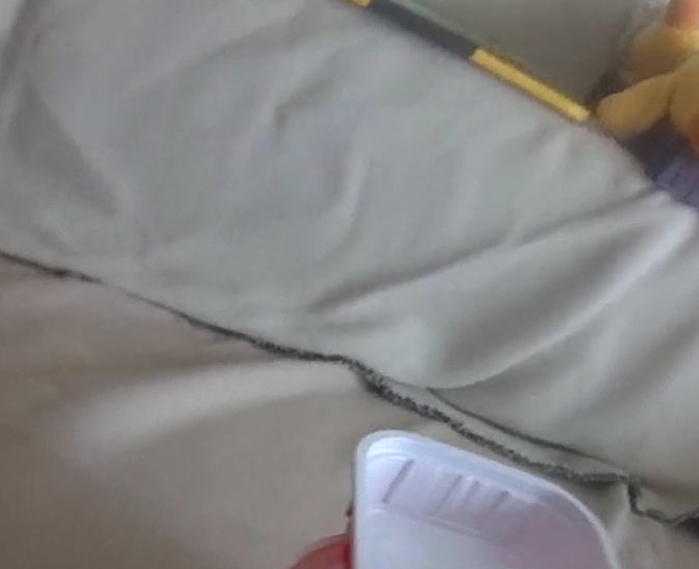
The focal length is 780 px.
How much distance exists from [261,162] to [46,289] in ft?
0.641

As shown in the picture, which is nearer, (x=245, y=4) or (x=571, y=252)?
(x=245, y=4)

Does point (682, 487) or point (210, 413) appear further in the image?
point (682, 487)

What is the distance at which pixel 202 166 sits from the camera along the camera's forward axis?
62.5cm

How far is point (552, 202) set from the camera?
646mm

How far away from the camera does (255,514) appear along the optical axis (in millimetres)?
463

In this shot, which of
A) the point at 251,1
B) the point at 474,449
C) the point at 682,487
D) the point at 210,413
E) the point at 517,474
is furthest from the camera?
the point at 682,487

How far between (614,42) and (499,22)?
5.23 inches

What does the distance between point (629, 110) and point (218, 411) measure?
1.425ft

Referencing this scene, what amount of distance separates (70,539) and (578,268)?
46.7 centimetres

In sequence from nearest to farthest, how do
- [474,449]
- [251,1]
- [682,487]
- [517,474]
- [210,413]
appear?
[517,474] → [210,413] → [251,1] → [474,449] → [682,487]

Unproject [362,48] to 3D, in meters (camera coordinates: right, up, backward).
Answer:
(0.006, 0.187, -0.601)

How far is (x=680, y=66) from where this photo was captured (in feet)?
2.177

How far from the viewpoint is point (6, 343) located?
19.50 inches

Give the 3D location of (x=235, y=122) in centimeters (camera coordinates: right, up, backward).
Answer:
(-9.1, 13.0, -61.5)

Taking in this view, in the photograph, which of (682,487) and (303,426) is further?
(682,487)

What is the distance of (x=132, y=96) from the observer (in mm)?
606

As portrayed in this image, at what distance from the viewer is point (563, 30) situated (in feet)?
2.699

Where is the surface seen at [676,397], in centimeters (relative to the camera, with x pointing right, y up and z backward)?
(31.1, -10.3, -69.8)

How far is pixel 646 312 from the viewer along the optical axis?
26.65 inches

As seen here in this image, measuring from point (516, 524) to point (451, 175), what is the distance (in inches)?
14.51

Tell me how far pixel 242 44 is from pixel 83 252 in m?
0.208

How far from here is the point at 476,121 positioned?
2.045 feet
